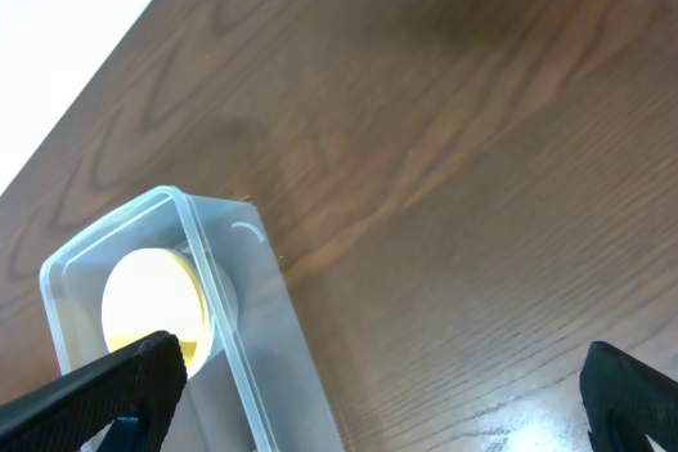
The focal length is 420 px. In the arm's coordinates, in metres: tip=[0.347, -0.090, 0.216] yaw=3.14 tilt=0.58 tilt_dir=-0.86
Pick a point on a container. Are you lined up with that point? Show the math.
Container: at (254, 407)
Spot straight below the gripper: (502, 267)
Gap right in the image ≈ -0.145 m
Gap up in the image ≈ -0.089 m
Image right, in the arm's axes = (cos(yaw), sin(yaw)) = (cos(3.14), sin(3.14)) = (-1.000, 0.002)
Image up, in the arm's axes = (-sin(yaw), cos(yaw)) = (-0.002, -1.000)
Move = gap right * image right + gap up * image up = -0.145 * (-1.000, 0.002) + (-0.089) * (-0.002, -1.000) = (0.145, 0.089) m
Goal = tip + move = (0.347, -0.090) + (0.145, 0.089) = (0.492, -0.001) m
Length of the move = sqrt(0.145^2 + 0.089^2) = 0.170 m
Lined up (within 0.02 m)? 0.170 >= 0.02, so no
